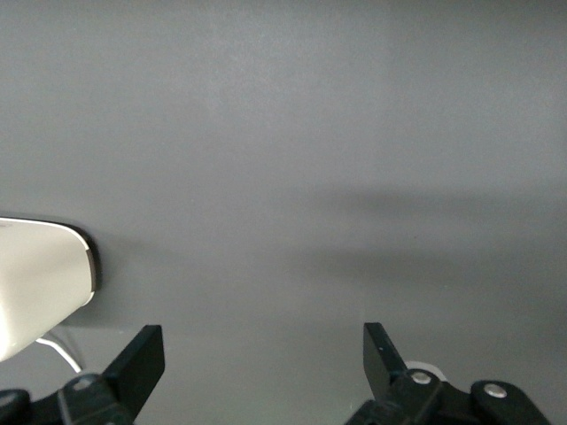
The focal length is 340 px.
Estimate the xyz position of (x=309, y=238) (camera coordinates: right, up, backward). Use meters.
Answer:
(0.032, -0.030, -0.468)

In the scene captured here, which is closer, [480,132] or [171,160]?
[480,132]

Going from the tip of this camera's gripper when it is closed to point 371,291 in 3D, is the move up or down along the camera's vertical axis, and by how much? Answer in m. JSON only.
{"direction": "down", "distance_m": 0.043}

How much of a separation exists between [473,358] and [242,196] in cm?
40.3

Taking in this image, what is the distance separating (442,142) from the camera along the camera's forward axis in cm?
41.5

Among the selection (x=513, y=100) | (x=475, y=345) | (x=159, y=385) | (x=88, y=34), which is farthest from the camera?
(x=159, y=385)

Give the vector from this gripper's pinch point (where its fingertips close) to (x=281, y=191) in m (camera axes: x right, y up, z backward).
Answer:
(0.004, 0.095, -0.290)

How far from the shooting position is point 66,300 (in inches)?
18.10

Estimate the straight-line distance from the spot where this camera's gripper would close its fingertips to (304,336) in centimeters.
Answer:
36.8

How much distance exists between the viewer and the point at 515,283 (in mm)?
453

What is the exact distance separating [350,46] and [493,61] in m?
0.162

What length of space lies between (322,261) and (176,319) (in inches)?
9.67

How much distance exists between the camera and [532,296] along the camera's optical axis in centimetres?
45.5

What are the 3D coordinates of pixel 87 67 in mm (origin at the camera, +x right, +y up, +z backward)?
(-256, 191, -438)

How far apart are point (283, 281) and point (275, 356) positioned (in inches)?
5.09

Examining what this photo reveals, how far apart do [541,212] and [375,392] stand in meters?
0.413

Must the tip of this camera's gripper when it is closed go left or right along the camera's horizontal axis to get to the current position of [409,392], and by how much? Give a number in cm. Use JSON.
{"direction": "right", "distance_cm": 4.6}

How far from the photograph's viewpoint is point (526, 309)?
0.461 m

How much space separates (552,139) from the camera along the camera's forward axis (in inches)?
15.79

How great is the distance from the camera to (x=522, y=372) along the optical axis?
1.598 feet

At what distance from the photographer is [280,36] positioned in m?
0.403

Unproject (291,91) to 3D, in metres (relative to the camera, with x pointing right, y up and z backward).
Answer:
(0.006, 0.152, -0.418)

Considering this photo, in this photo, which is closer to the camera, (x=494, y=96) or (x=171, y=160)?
(x=494, y=96)

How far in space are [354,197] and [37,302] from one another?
0.409m

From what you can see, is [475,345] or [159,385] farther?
[159,385]

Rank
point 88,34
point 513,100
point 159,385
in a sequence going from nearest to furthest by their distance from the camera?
point 513,100, point 88,34, point 159,385

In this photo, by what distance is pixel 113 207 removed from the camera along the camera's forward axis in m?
0.488
